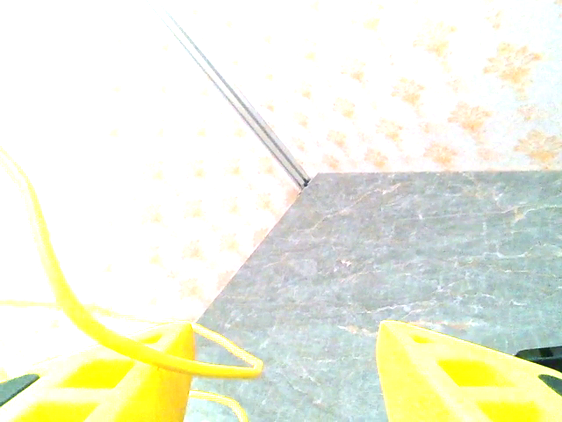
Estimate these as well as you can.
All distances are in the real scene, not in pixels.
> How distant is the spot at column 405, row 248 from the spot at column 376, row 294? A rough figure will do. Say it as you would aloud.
Three inches
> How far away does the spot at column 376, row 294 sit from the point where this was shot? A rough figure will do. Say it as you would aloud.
Nineteen inches
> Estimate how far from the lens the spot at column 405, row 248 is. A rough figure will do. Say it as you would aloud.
Twenty inches
